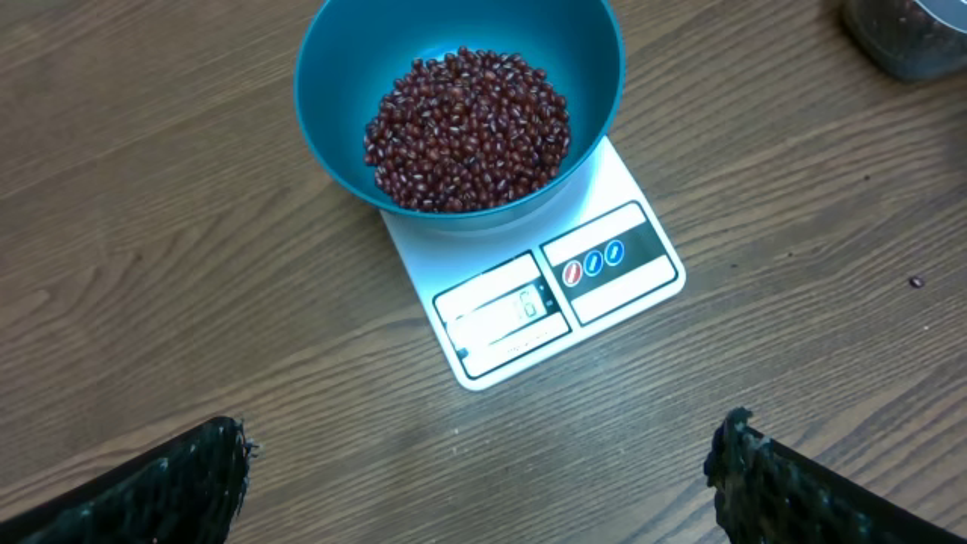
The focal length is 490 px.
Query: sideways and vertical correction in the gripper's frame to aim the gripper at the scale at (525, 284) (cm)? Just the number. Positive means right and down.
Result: 2.5, 6.4
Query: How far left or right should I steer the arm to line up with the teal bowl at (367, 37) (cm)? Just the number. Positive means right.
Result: -6.9
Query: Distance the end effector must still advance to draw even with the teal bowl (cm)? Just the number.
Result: 24.9
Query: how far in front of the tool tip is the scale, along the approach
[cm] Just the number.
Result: 19.3
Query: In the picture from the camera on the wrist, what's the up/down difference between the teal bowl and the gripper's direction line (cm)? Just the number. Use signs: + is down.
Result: -7.1
